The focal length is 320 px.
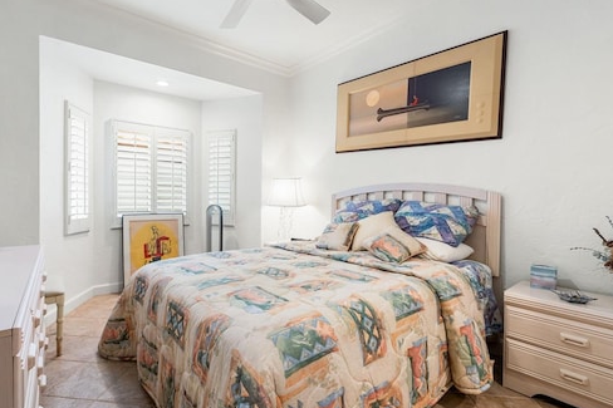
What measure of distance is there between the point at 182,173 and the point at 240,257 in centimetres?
247

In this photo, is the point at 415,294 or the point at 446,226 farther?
the point at 446,226

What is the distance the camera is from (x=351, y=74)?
3636mm

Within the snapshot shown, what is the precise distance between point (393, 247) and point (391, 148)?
1.27 meters

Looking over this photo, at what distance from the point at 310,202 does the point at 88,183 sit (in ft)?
8.55

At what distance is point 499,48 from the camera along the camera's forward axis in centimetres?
256

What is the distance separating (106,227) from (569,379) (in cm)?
426

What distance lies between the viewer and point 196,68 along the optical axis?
3451 mm

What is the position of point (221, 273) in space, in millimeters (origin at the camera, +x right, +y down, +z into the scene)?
(-512, 411, 1879)

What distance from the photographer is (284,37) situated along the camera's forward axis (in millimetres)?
3483

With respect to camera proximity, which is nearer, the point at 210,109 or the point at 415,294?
the point at 415,294

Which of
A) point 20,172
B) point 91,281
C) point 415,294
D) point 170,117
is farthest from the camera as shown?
point 170,117

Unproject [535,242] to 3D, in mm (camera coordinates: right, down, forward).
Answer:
(1604, 276, 2443)

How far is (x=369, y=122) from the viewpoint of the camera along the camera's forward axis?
342 cm

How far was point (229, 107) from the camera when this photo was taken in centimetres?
433

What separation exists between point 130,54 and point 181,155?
1521 millimetres

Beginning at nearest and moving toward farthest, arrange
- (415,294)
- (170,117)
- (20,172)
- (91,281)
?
1. (415,294)
2. (20,172)
3. (91,281)
4. (170,117)

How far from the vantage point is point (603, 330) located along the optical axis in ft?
5.88

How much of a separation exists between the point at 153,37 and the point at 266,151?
1.77m

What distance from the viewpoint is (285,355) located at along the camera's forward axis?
44.4 inches

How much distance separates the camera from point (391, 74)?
10.6 feet

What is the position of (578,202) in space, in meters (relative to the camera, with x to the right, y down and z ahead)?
(1.75, -0.01, 2.27)

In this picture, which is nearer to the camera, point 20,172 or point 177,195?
point 20,172
